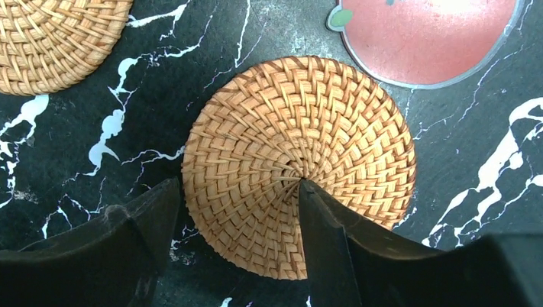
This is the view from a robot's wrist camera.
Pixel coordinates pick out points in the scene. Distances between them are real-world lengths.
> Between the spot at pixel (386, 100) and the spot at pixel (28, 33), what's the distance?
Around 5.9 in
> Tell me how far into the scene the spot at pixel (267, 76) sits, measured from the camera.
Around 5.4 in
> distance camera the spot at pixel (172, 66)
Around 5.5 in
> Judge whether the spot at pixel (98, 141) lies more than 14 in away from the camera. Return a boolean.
False
